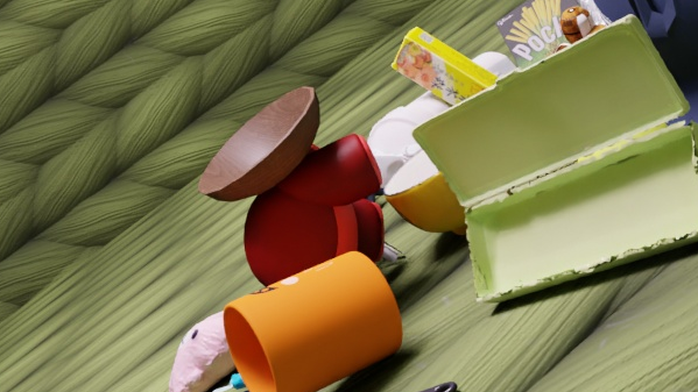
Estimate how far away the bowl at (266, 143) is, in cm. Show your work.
Edges: (314, 89), (207, 196)
True size across the view ≈ 11.7 cm
Size in pixels = √((314 - 207)² + (196 - 89)²) = 151 px
Focal length ≈ 1070 px
Depth = focal length × true size / size in pixels = 1070 × 11.7 / 151 = 82.9 cm
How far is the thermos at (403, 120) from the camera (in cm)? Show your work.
Edges: (379, 169), (504, 54)
True size across the view ≈ 17.4 cm
Size in pixels = √((504 - 379)² + (169 - 54)²) = 170 px
Depth = focal length × true size / size in pixels = 1070 × 17.4 / 170 = 109.5 cm
